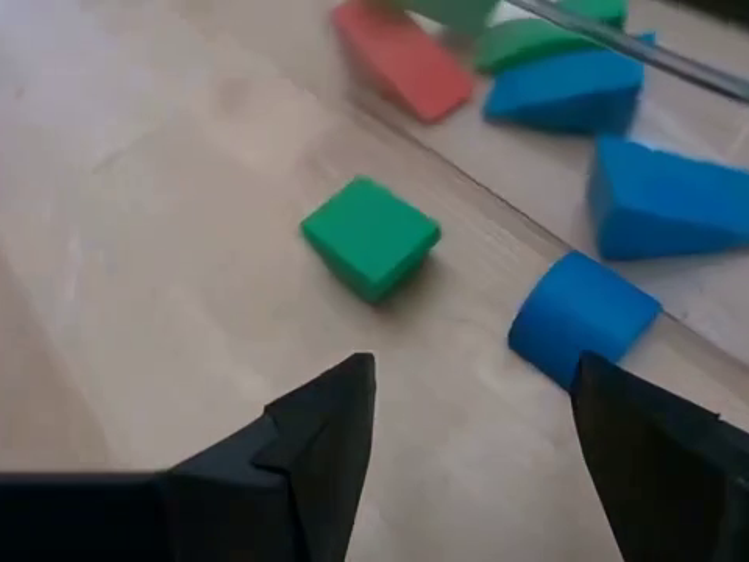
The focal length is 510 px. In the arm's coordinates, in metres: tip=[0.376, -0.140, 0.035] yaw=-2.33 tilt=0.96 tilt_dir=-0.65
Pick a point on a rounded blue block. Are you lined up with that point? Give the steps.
Rounded blue block: pixel (582, 314)
Spot straight below the gripper: (492, 435)
Gap right in the picture ≈ 0.027 m
Gap up in the picture ≈ 0.028 m
Picture right, in the arm's axes = (cos(yaw), sin(yaw)) = (cos(-2.33), sin(-2.33)) = (-0.688, -0.725)
Picture up, in the arm's axes = (-sin(yaw), cos(yaw)) = (0.725, -0.688)
Move = gap right × picture right + gap up × picture up = 0.027 × (-0.688, -0.725) + 0.028 × (0.725, -0.688) = (0.002, -0.039) m
Goal = tip + move = (0.376, -0.140) + (0.002, -0.039) = (0.378, -0.179) m
Distance to move = √(0.002² + (-0.039)²) = 0.039 m
Lined up (within 0.02 m)? 0.039 ≥ 0.02, so no
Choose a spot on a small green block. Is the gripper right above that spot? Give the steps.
Small green block: pixel (372, 234)
Spot straight below the gripper: (492, 435)
Gap right in the picture ≈ -0.035 m
Gap up in the picture ≈ 0.060 m
Picture right, in the arm's axes = (cos(yaw), sin(yaw)) = (cos(-2.33), sin(-2.33)) = (-0.688, -0.725)
Picture up, in the arm's axes = (-sin(yaw), cos(yaw)) = (0.725, -0.688)
Move = gap right × picture right + gap up × picture up = -0.035 × (-0.688, -0.725) + 0.060 × (0.725, -0.688) = (0.068, -0.016) m
Goal = tip + move = (0.376, -0.140) + (0.068, -0.016) = (0.444, -0.156) m
Distance to move = √(0.068² + (-0.016)²) = 0.070 m
Lined up (within 0.02 m)? 0.070 ≥ 0.02, so no
